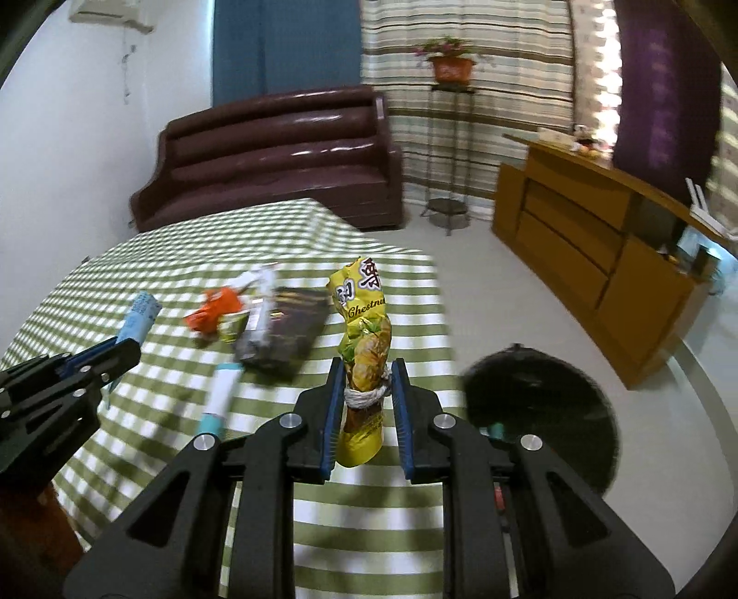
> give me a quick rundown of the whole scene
It's an indoor room with a checked-cloth table in front, holding a few wrappers and other small items, and a gripper with a snack packet between its jaws. A black bin sits on the floor beside the table. Behind are a leather-look sofa, a potted plant on a stand, curtains and a wooden counter.
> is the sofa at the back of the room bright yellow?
No, it's dark maroon.
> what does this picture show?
A gripper is holding a yellow chestnut packet over a table with a green and white checked cloth.
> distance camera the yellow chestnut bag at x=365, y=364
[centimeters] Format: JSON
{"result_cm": 10.5}
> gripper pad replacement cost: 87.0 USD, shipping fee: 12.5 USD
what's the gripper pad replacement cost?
The gripper pad replacement cost is 87.0 USD.
